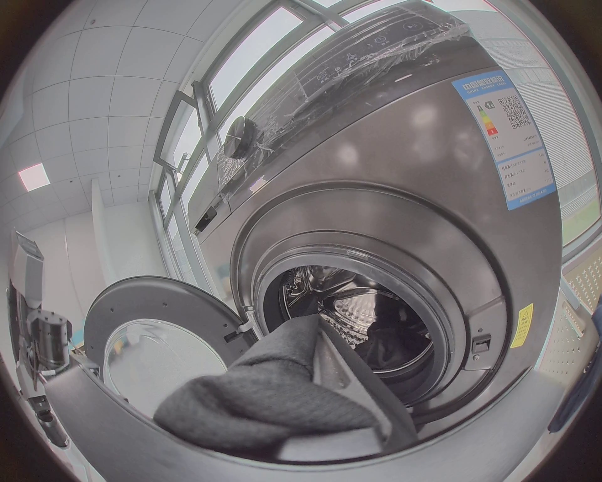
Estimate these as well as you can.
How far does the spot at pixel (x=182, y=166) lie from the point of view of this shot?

1.865 m

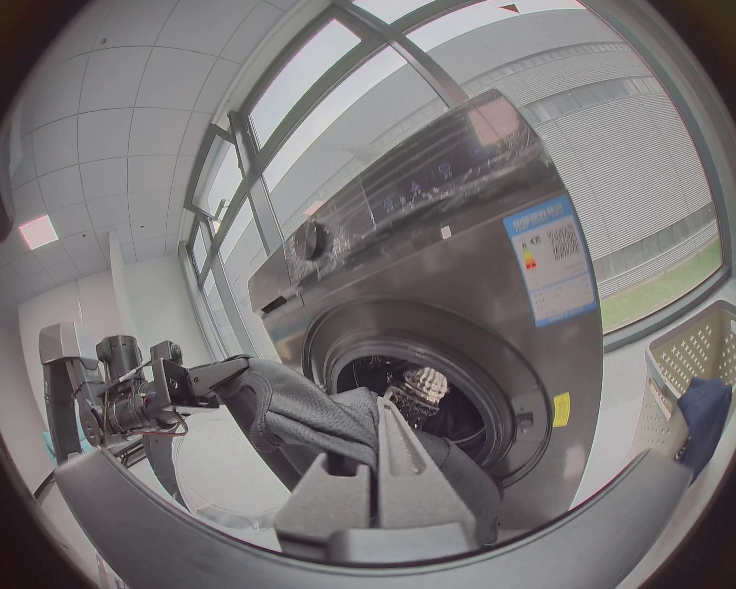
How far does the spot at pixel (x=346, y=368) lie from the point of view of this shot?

0.365 m

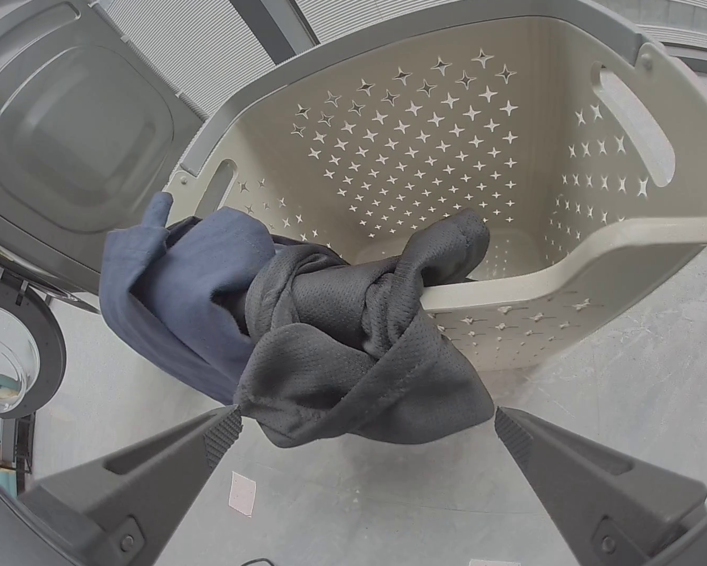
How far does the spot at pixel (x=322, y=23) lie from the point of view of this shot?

0.563 m

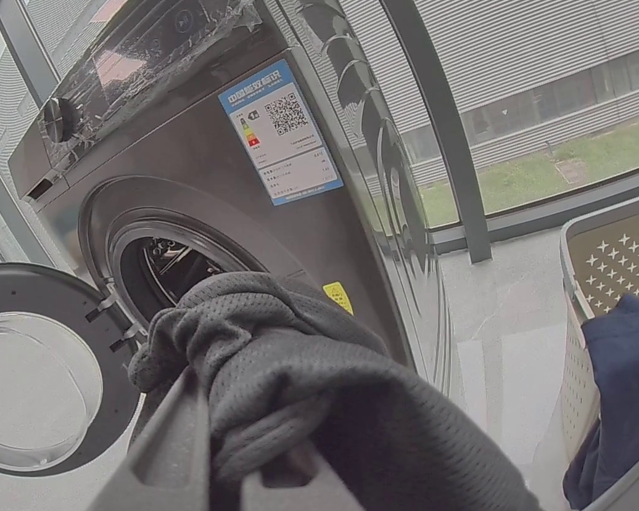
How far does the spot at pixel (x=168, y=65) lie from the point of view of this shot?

0.209 m

